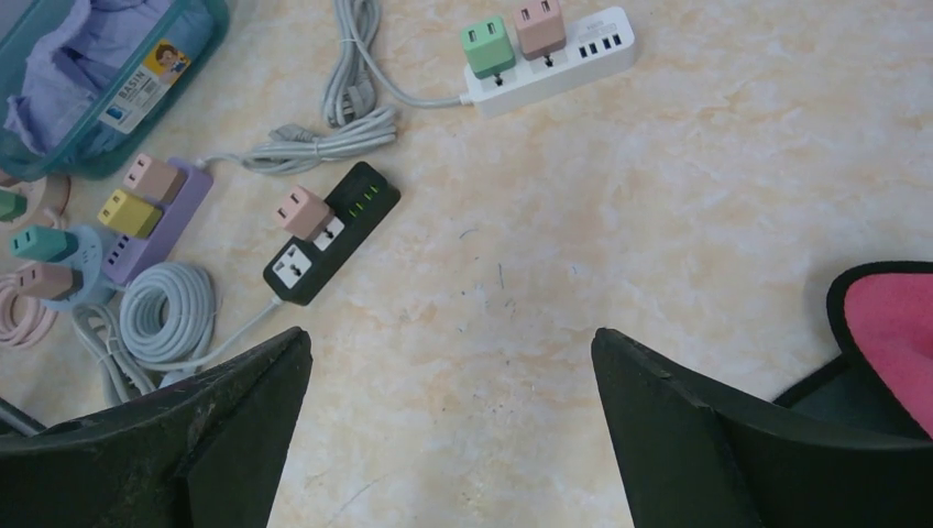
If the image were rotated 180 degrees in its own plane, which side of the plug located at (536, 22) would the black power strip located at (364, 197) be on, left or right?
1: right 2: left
1
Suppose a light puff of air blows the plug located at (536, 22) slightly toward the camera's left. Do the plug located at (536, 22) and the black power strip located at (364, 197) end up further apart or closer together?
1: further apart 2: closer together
2
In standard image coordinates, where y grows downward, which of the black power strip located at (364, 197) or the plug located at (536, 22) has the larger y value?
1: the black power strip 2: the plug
1
